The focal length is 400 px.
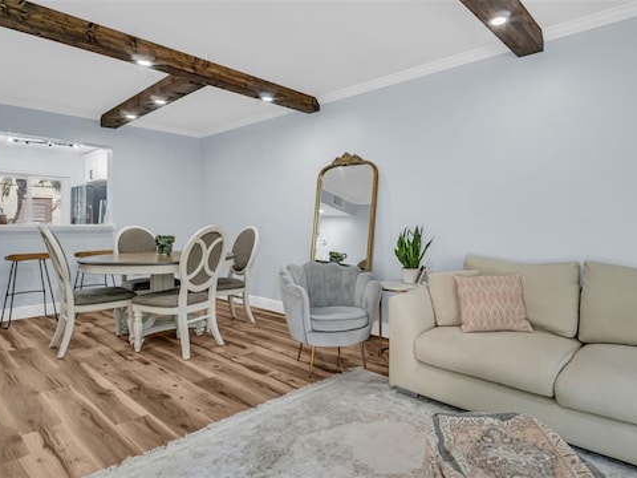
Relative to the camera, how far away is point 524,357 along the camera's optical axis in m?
2.02

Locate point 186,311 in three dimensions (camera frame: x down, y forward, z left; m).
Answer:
(0.62, 3.52, 1.12)

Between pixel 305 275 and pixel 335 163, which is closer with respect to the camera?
pixel 305 275

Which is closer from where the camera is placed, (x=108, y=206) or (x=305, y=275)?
(x=305, y=275)

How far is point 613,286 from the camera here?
7.42 ft

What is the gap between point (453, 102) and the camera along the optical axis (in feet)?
11.0

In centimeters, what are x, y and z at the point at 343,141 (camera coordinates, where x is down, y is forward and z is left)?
(-105, 427, -27)

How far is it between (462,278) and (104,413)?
238 centimetres

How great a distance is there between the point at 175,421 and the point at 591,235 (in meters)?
2.90

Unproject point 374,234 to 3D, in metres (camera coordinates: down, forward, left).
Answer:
(-0.05, 3.95, -0.57)

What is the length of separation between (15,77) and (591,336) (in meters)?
5.31

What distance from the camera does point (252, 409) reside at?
8.01 ft

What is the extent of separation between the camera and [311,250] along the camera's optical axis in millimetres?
4595

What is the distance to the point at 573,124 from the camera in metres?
2.69

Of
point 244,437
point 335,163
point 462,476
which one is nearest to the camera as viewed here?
point 462,476

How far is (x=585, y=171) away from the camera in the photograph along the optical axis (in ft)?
8.66

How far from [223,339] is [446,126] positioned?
2.85m

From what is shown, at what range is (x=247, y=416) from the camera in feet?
7.74

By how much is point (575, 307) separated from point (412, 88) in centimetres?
233

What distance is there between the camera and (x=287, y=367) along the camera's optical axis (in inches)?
124

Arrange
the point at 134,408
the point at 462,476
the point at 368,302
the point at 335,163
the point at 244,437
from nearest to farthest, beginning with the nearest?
the point at 462,476
the point at 244,437
the point at 134,408
the point at 368,302
the point at 335,163

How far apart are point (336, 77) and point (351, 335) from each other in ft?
8.05
